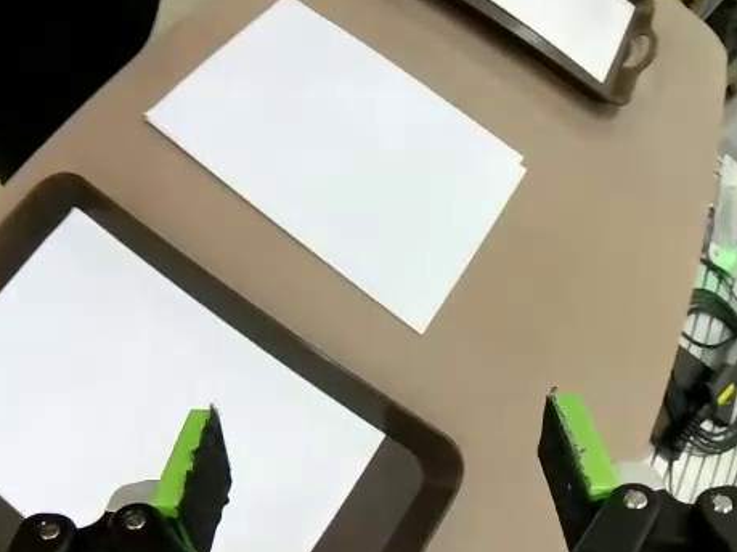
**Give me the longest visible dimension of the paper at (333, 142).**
Approximately 29.9 centimetres.

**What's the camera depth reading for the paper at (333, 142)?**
Approximately 51.1 centimetres.

